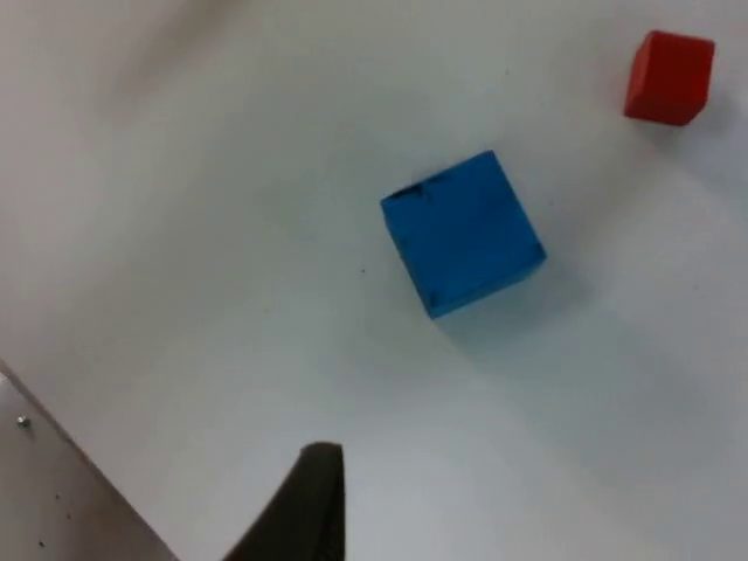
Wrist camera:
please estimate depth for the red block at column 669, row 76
301 millimetres
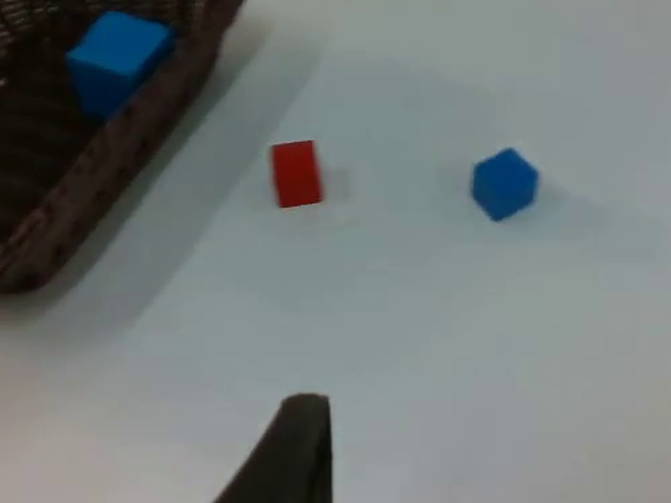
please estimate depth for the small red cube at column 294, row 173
505 millimetres
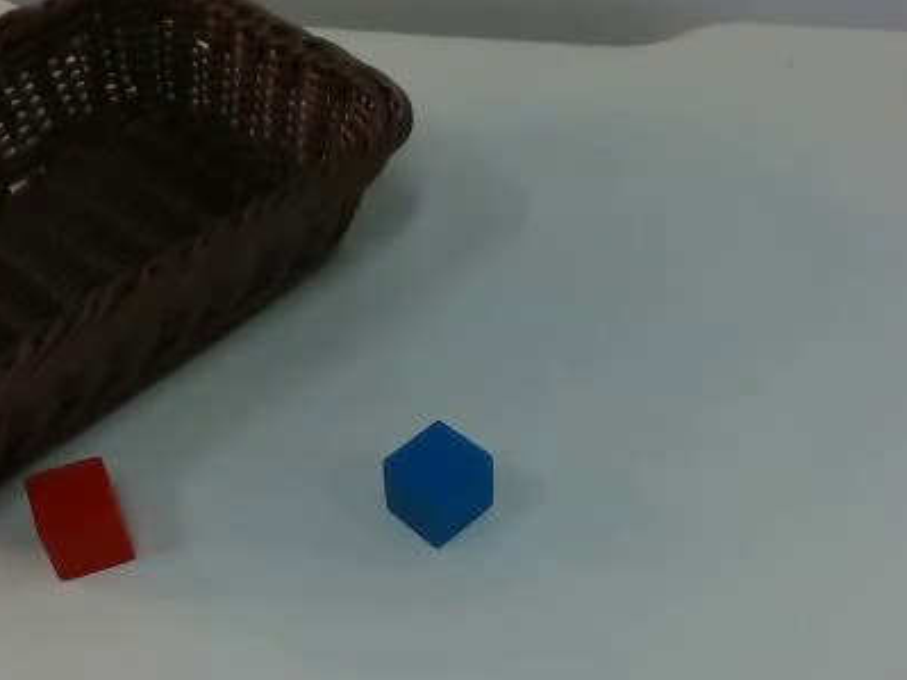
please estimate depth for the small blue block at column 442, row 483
489 millimetres
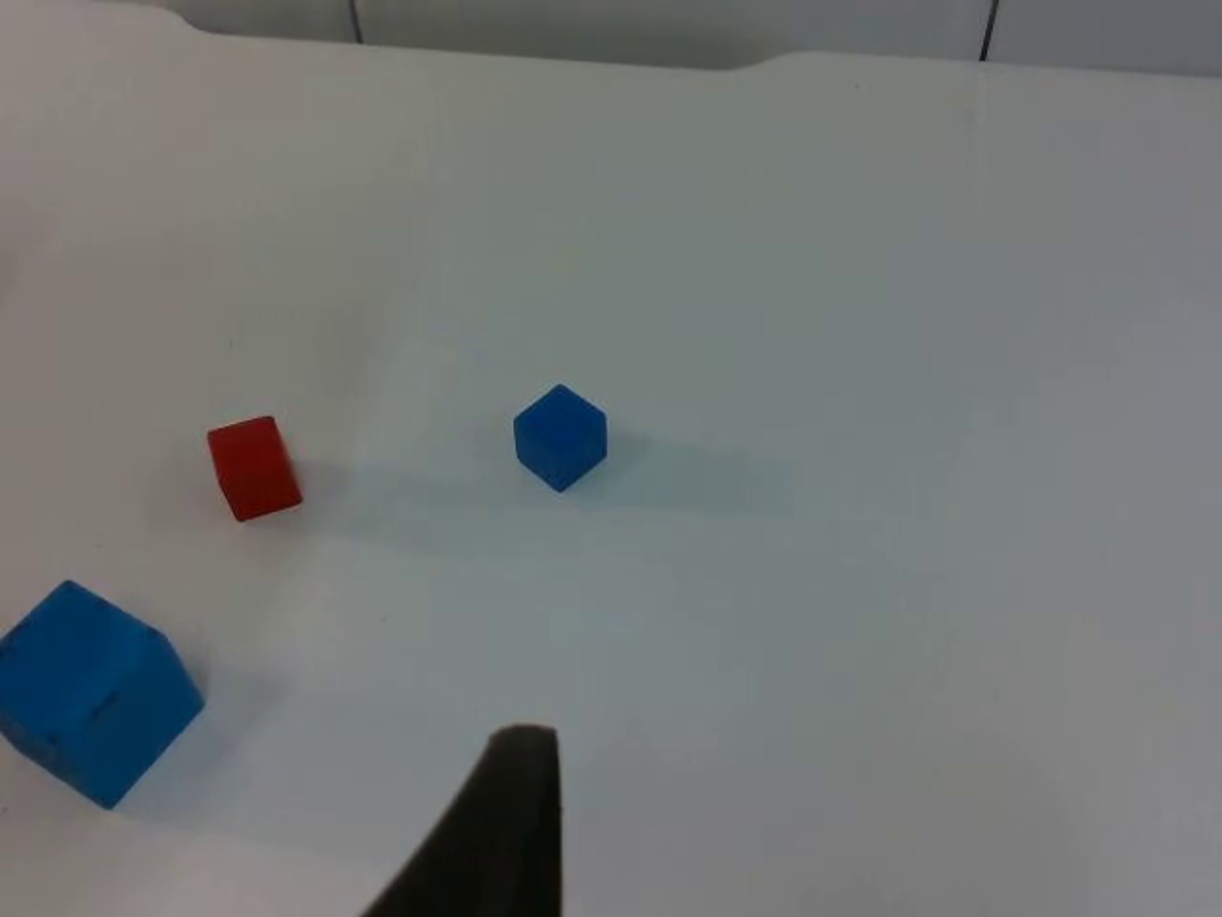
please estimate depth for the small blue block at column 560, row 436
487 millimetres
